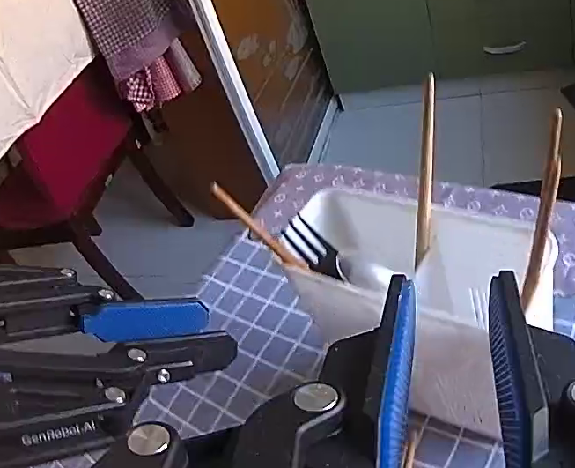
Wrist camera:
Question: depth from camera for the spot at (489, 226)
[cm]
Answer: 25.9 centimetres

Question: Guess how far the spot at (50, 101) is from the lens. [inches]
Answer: 45.8 inches

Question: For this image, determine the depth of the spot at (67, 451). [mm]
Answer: 155 millimetres

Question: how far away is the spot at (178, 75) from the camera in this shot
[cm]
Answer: 139.6 centimetres

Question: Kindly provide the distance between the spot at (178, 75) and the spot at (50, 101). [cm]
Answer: 37.5 centimetres

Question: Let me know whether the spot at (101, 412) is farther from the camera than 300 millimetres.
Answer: no

